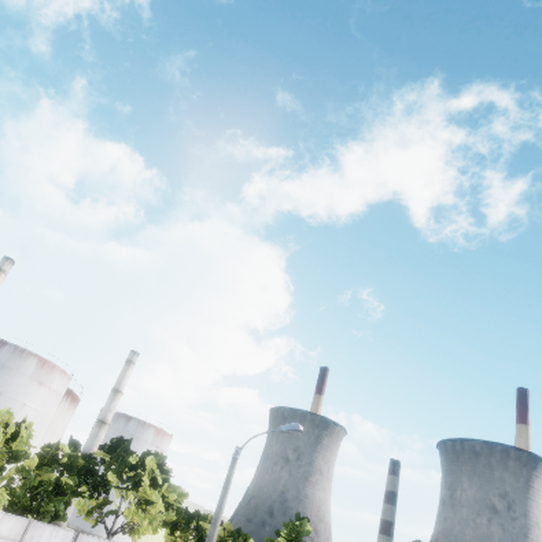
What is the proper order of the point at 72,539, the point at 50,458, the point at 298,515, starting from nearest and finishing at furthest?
the point at 72,539 → the point at 50,458 → the point at 298,515

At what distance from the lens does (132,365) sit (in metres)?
64.9

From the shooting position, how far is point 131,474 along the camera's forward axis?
28.4 m

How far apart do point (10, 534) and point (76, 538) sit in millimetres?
3909

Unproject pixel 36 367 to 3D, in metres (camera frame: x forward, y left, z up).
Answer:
(50.17, 28.74, -11.99)

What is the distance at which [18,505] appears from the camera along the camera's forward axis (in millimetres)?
23492

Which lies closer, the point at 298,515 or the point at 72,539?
the point at 72,539

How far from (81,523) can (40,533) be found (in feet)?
160

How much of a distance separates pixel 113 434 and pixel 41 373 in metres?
20.3

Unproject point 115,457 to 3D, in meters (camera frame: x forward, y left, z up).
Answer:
(29.79, 11.20, -13.52)

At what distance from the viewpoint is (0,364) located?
1898 inches

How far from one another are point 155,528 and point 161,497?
2.53 m

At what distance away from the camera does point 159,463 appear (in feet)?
106

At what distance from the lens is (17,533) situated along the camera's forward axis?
1831 cm

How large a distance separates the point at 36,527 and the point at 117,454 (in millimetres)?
10693

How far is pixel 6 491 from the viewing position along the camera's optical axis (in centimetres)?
2111

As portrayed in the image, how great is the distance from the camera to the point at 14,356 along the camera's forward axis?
49.2 meters

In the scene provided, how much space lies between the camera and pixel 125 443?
99.0ft

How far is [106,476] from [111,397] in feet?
108

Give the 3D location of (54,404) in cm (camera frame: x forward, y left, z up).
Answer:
(5278, 2793, -1735)

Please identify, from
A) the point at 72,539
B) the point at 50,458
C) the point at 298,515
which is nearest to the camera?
the point at 72,539

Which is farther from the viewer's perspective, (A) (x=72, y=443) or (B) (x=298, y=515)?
(B) (x=298, y=515)
